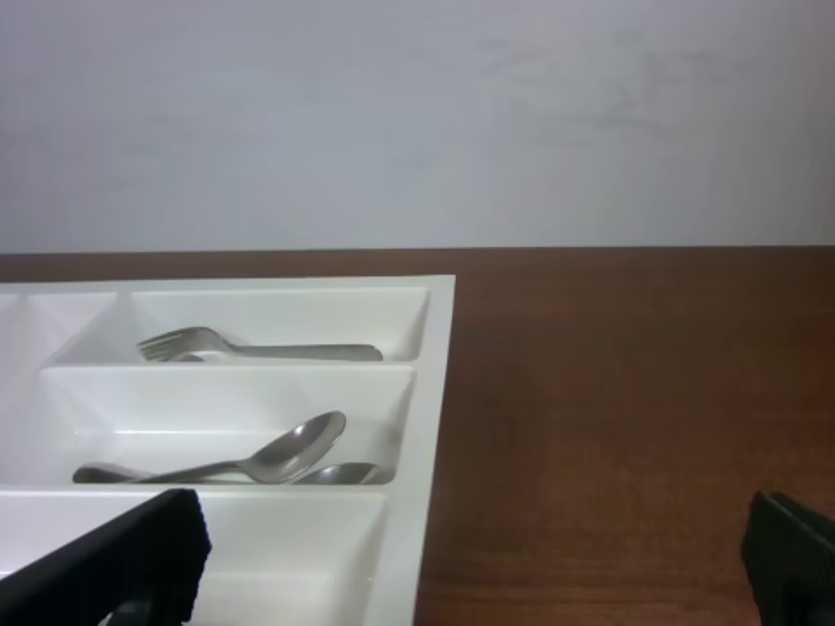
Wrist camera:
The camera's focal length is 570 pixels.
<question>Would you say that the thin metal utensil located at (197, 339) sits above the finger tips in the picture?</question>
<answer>Yes.</answer>
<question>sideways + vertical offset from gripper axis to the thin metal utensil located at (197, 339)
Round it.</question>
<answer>Shift 21 cm to the left and 13 cm down.</answer>
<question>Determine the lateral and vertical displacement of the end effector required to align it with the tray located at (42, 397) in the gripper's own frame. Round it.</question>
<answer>In gripper coordinates, pointing the fingers straight at the tray located at (42, 397) calls for a shift of 27 cm to the left and 13 cm down.</answer>
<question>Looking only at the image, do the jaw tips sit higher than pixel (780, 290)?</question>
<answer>No.</answer>
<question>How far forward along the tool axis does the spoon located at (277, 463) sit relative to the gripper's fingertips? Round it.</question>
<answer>The spoon located at (277, 463) is 18 cm ahead.</answer>
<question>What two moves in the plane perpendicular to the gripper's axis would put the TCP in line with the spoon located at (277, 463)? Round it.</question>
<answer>To center the spoon located at (277, 463) on the tool axis, the gripper moves 11 cm to the left and 14 cm down.</answer>
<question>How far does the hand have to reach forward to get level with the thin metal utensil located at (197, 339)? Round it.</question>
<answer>31 cm.</answer>
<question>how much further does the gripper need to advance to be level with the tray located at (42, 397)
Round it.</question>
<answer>Close to 23 cm.</answer>
